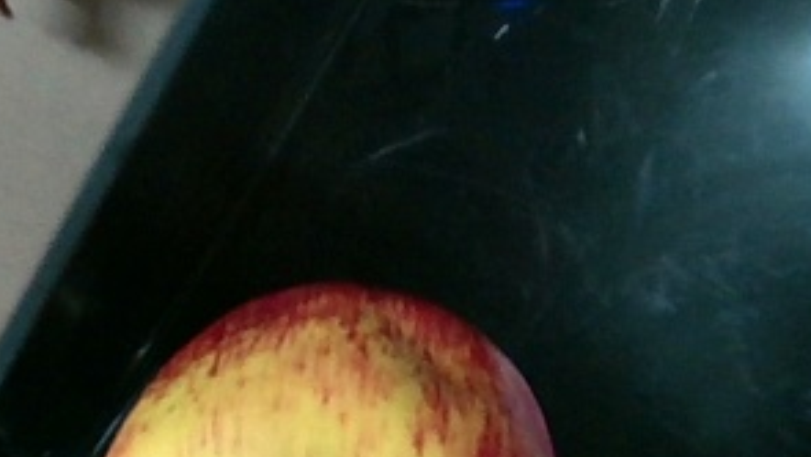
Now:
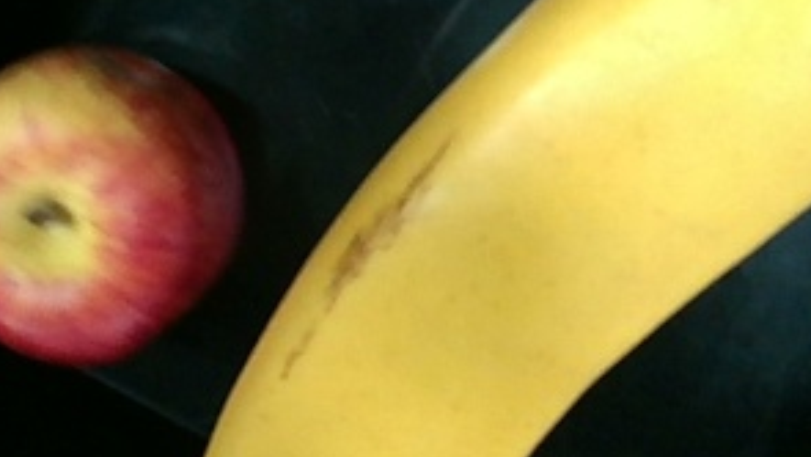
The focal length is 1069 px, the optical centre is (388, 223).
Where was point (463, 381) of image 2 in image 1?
out of view
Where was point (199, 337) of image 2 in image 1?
out of view
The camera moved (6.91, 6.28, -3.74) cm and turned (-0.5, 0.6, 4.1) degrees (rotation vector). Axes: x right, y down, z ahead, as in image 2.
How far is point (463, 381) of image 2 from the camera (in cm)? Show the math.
Match in image 1: out of view, so can't triangulate
Depth ~ 11.9 cm
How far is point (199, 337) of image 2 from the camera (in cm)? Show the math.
Match in image 1: out of view, so can't triangulate
Depth ~ 30.7 cm
